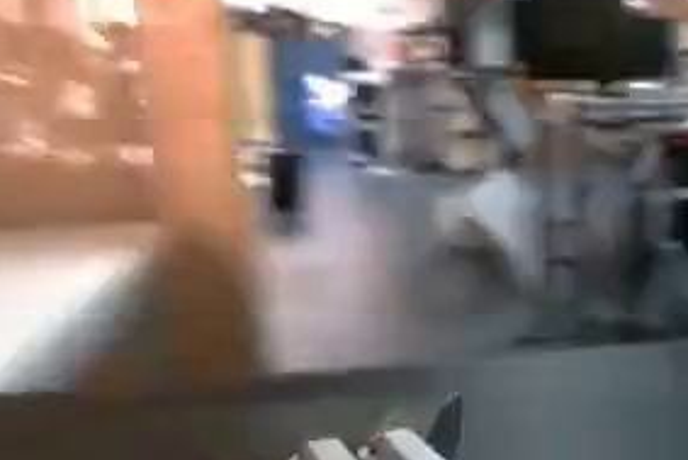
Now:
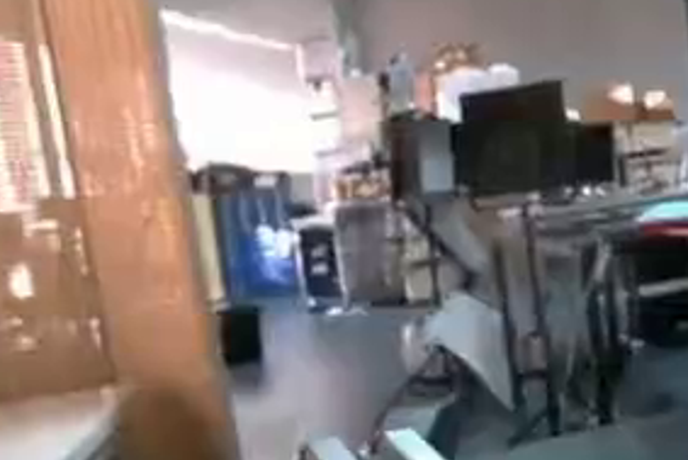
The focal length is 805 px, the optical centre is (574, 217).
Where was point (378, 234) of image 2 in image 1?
[429, 99]
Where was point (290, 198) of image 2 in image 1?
[344, 50]
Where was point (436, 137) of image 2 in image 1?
[496, 9]
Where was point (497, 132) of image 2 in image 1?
[557, 13]
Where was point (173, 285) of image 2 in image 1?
[216, 128]
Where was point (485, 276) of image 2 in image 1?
[529, 157]
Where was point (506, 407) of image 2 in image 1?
[535, 290]
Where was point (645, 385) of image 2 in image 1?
[673, 288]
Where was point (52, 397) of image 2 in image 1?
[96, 223]
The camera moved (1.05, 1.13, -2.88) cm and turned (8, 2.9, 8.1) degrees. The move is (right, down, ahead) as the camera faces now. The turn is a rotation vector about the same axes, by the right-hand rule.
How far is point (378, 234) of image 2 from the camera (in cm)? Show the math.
Match in image 1: (429, 99)
Lens distortion: small
Corrected for the turn = (429, 99) rotated by (-8, -2.9, -8.1) degrees = (381, 236)
Disparity in x = 381 - 378 = 3 px, too small to triangulate
Depth by eye ≈ 648.5 cm
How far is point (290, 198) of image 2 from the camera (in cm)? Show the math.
Match in image 1: (344, 50)
Lens distortion: small
Corrected for the turn = (344, 50) rotated by (-8, -2.9, -8.1) degrees = (290, 199)
Disparity in y = 199 - 198 = 1 px, too small to triangulate
Depth by eye ≈ 697.9 cm
